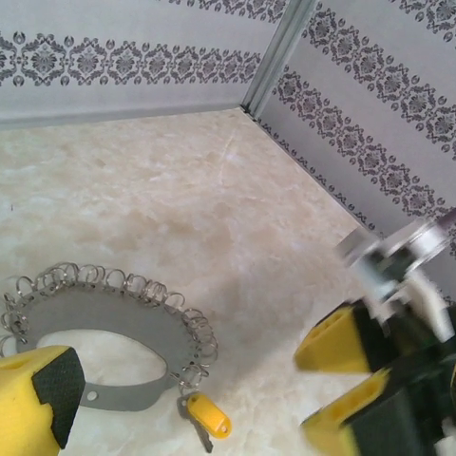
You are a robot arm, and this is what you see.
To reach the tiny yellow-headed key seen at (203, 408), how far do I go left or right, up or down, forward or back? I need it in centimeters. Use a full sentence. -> Relative to the gripper's fingertips, the tiny yellow-headed key seen at (203, 408) is positioned 5.7 centimeters left, 22.5 centimeters down and 16.6 centimeters forward.
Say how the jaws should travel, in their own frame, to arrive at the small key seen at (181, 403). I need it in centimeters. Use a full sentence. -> Move the gripper 7.7 centimeters left, 22.0 centimeters down and 16.8 centimeters forward.
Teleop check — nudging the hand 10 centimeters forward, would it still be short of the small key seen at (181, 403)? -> yes
